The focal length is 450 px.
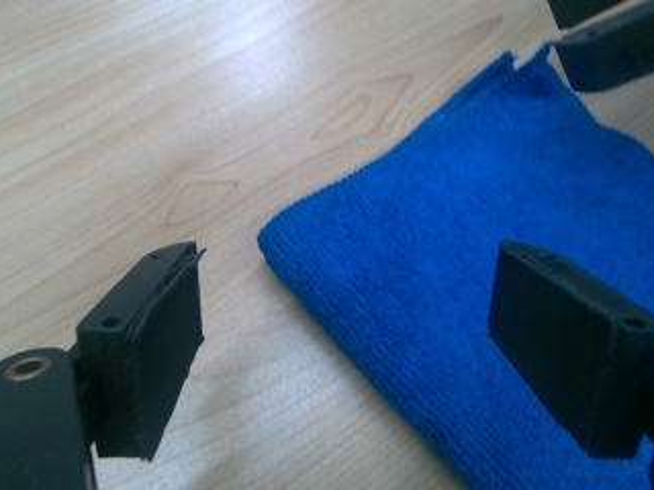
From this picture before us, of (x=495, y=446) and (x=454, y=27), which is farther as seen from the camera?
(x=454, y=27)

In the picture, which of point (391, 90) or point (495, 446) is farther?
point (391, 90)

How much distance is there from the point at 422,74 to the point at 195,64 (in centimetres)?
10.6

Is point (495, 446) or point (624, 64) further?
point (624, 64)

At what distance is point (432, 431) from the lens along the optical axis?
0.415 feet

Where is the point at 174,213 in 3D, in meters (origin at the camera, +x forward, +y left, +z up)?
(0.161, 0.057, 0.012)

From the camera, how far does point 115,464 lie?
4.71 inches

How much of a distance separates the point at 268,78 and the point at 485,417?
161 mm

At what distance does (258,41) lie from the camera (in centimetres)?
21.3

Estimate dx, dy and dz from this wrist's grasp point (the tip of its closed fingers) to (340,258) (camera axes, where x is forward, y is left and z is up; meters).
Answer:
(0.027, -0.002, 0.003)

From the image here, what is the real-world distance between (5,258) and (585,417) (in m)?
0.172

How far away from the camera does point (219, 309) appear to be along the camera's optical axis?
145mm

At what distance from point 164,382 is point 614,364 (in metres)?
0.072

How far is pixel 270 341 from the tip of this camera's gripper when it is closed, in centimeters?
4.1

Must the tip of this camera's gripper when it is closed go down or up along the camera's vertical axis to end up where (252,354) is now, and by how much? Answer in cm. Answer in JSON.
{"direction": "down", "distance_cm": 2.7}

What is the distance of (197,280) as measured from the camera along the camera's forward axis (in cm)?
9.4

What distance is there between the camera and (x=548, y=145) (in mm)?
184

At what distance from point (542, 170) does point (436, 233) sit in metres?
0.057

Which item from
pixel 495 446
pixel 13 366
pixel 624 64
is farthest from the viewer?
pixel 624 64

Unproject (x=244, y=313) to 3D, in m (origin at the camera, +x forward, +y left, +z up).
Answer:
(0.145, 0.028, -0.023)

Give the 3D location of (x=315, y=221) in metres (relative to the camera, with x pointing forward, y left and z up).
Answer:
(0.144, 0.004, 0.008)

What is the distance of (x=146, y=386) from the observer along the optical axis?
0.068m

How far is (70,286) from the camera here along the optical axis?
14.4 cm

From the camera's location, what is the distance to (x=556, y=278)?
8.2 centimetres

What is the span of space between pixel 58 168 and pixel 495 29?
0.712ft

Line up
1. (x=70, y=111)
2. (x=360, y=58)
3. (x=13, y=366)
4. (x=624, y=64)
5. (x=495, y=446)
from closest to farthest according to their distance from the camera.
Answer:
(x=13, y=366)
(x=495, y=446)
(x=624, y=64)
(x=70, y=111)
(x=360, y=58)

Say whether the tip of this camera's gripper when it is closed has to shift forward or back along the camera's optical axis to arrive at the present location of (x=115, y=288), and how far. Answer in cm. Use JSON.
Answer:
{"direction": "back", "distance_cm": 3.9}
